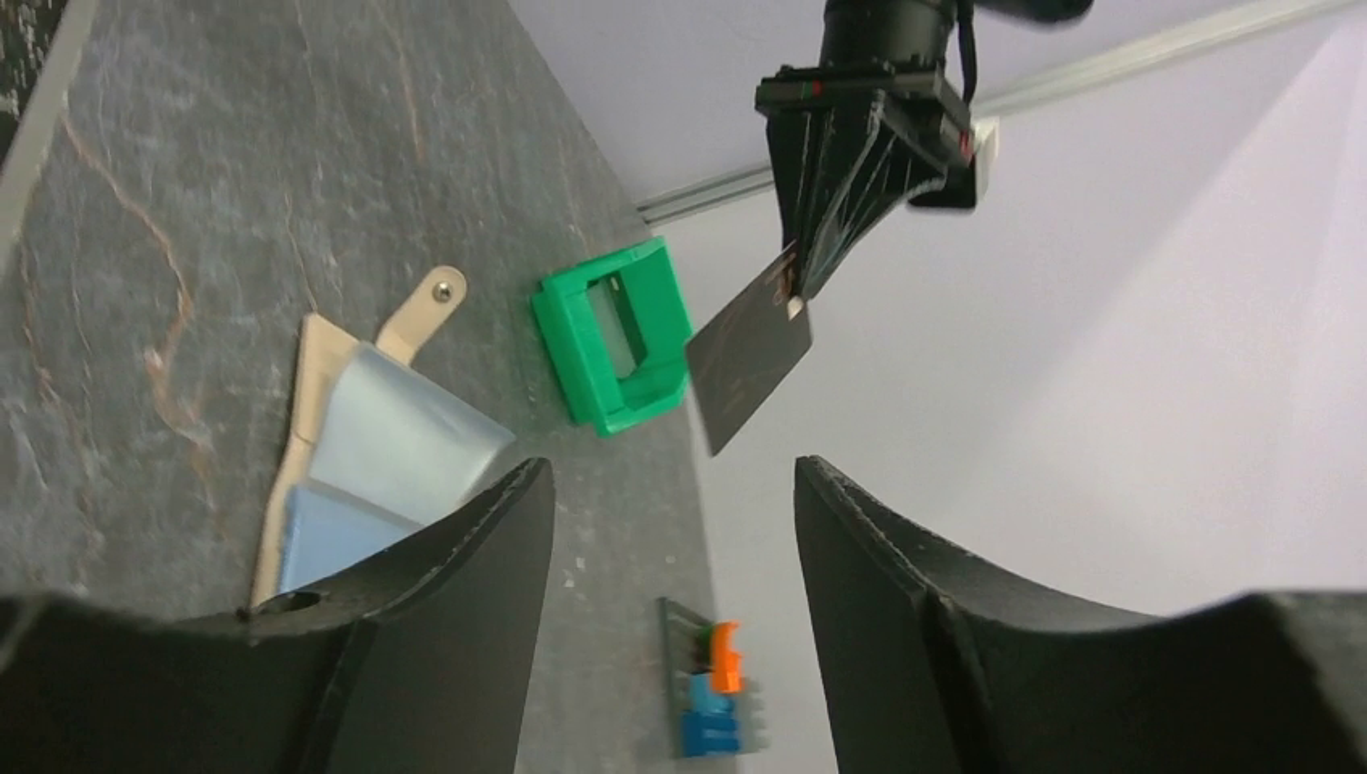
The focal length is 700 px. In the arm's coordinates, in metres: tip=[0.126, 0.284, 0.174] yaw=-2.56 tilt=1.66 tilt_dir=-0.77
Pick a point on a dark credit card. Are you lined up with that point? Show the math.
Dark credit card: pixel (747, 347)
Where the gripper would land if lowered straight down: (110, 632)
Gap right in the image: about 0.059 m
Gap up in the image: about 0.125 m
Image right, in the arm's axes = (cos(yaw), sin(yaw)) = (cos(-2.56), sin(-2.56)) = (-0.836, -0.549)
Image up, in the arm's axes = (-sin(yaw), cos(yaw)) = (0.549, -0.836)
Move = gap right * image right + gap up * image up = 0.059 * (-0.836, -0.549) + 0.125 * (0.549, -0.836) = (0.019, -0.137) m
New position = tip + move = (0.126, 0.284) + (0.019, -0.137) = (0.145, 0.147) m
Length of the move = sqrt(0.019^2 + (-0.137)^2) = 0.138 m
Lined up (within 0.02 m)? 0.138 >= 0.02, so no
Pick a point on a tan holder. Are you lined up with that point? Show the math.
Tan holder: pixel (329, 345)
Where the gripper would land if lowered straight down: (110, 632)
Gap right in the image: about -0.002 m
Gap up in the image: about 0.132 m
Image right, in the arm's axes = (cos(yaw), sin(yaw)) = (cos(-2.56), sin(-2.56)) = (-0.836, -0.549)
Image up, in the arm's axes = (-sin(yaw), cos(yaw)) = (0.549, -0.836)
Move = gap right * image right + gap up * image up = -0.002 * (-0.836, -0.549) + 0.132 * (0.549, -0.836) = (0.074, -0.109) m
New position = tip + move = (0.126, 0.284) + (0.074, -0.109) = (0.200, 0.175) m
Length of the move = sqrt(0.074^2 + (-0.109)^2) = 0.132 m
Lined up (within 0.02 m)? 0.132 >= 0.02, so no
